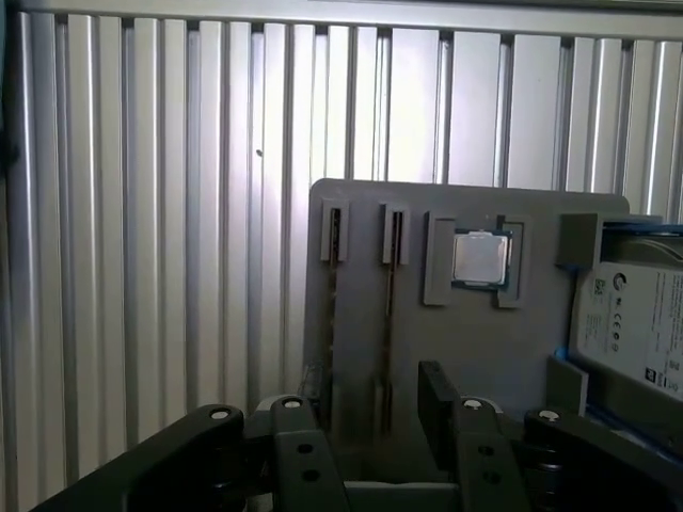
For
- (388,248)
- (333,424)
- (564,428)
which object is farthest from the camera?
(333,424)

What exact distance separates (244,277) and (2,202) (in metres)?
0.16

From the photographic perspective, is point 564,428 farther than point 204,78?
No

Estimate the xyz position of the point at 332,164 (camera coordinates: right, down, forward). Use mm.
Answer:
(-6, -61, 268)

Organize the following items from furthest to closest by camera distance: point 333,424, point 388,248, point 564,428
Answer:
point 333,424
point 388,248
point 564,428

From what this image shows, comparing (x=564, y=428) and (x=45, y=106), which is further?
(x=45, y=106)

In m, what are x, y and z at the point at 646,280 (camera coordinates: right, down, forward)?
(0.152, 0.010, 0.209)

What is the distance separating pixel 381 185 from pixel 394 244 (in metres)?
0.04

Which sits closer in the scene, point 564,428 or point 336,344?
point 564,428

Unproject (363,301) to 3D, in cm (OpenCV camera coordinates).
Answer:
(1.3, 2.5, 26.7)

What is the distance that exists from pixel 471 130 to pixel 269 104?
12.9 cm

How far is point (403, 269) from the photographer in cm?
26.5

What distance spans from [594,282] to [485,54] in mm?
156

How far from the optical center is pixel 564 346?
27.4cm

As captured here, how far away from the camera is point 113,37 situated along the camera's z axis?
10.16 inches

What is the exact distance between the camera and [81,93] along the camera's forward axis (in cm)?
26.0

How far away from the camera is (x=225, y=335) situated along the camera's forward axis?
276 mm

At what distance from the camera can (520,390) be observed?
0.28m

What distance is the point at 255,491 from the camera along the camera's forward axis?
10.5 cm

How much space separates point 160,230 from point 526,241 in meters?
0.23

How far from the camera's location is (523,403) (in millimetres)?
276

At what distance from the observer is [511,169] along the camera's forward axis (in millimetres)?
272
